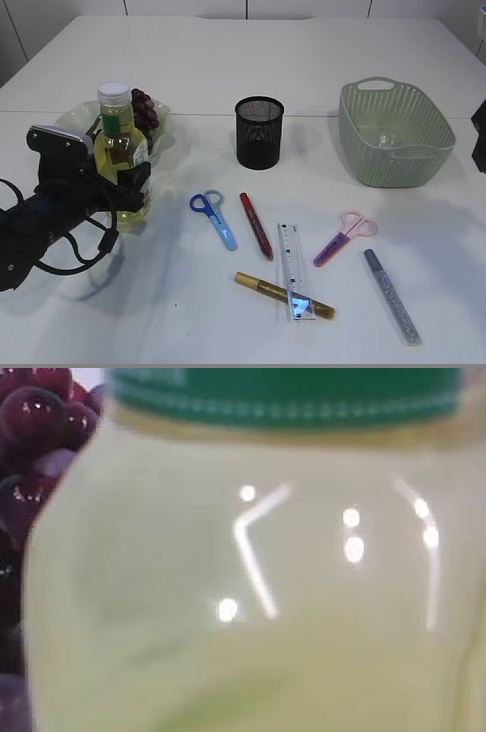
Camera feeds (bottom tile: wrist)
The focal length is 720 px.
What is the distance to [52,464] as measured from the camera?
215 millimetres

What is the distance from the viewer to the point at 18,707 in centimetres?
18.6

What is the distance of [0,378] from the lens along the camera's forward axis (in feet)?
0.83

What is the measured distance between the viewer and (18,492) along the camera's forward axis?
204 millimetres

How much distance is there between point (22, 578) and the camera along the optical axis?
0.21 m

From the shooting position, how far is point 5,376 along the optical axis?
253 mm

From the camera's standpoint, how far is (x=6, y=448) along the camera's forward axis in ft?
0.71

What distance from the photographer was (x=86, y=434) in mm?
228

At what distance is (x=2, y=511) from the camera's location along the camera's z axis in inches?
7.99
